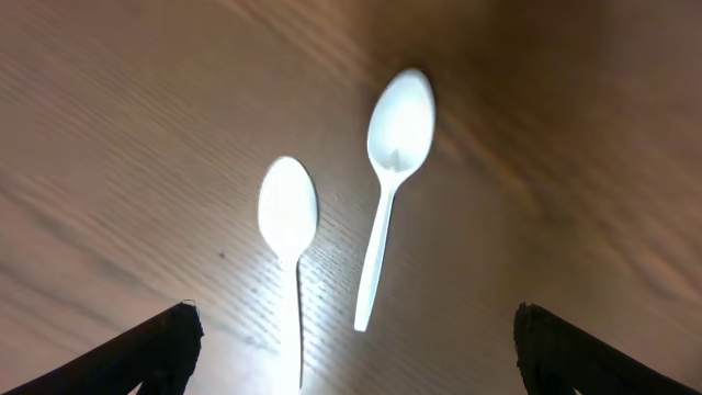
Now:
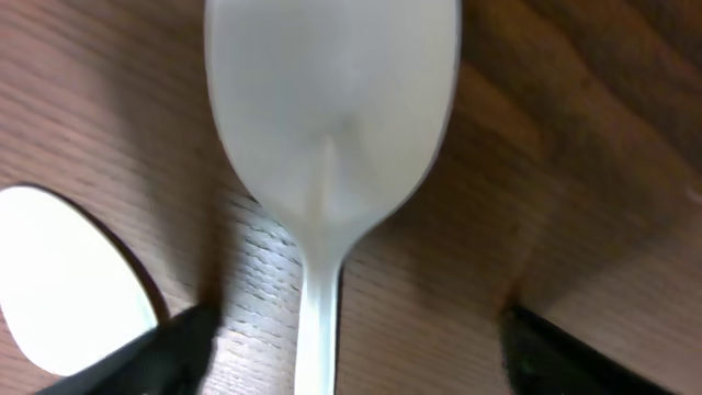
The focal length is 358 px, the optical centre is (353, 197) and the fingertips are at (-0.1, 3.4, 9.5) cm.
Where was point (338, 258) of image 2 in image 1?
[394, 188]
